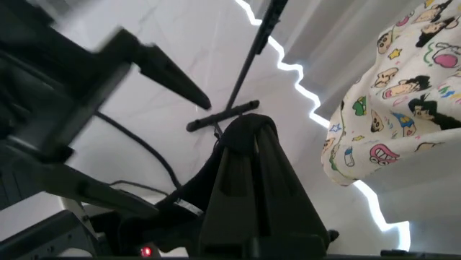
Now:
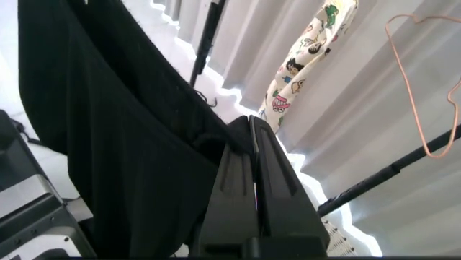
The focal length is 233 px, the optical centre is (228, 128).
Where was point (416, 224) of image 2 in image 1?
out of view
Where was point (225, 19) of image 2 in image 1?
out of view
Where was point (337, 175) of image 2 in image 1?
[407, 194]
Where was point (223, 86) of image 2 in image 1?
[283, 60]
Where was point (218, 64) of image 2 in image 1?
[281, 32]
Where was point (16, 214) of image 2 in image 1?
[33, 231]
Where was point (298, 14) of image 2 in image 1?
out of view
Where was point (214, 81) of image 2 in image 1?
[273, 53]
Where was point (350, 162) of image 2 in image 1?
[431, 185]
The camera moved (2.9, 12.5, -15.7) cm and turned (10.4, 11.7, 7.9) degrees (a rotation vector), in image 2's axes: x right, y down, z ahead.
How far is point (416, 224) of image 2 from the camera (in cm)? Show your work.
In image 1: out of view, so can't triangulate
Depth by eye ≈ 101.2 cm
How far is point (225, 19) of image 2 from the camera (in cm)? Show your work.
In image 1: out of view, so can't triangulate
Depth by eye ≈ 141.1 cm
